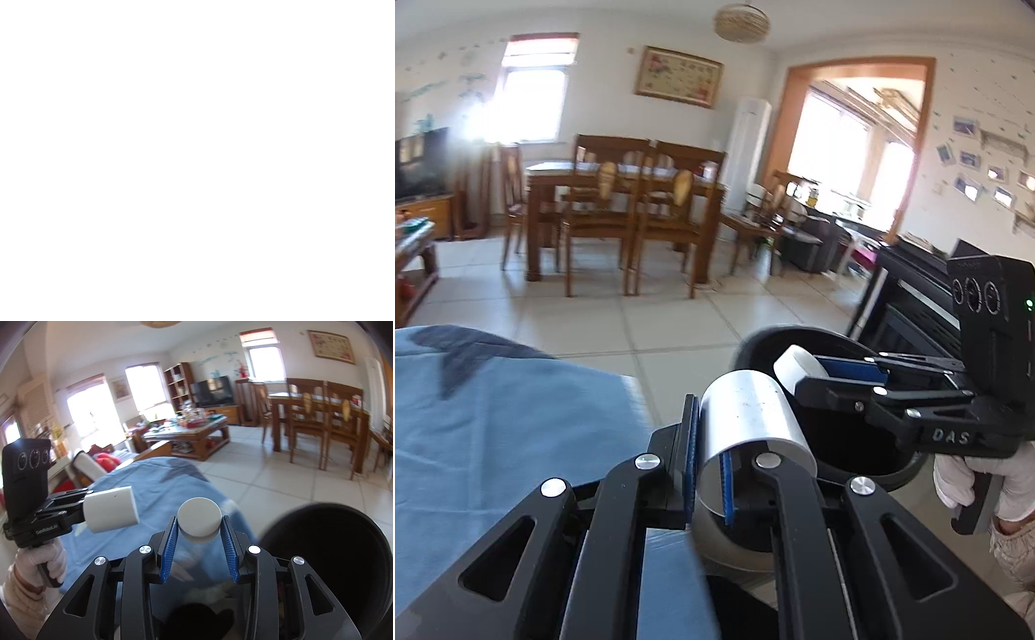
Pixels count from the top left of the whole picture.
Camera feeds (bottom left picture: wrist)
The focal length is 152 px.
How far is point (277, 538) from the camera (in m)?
0.20
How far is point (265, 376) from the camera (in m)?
2.59
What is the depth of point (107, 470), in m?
1.23
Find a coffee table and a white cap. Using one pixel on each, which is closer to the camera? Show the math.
Coffee table: at (192, 431), depth: about 200.3 cm
White cap: at (199, 520), depth: about 11.7 cm
Compare the depths: 11.7 < 200.3
Answer: white cap
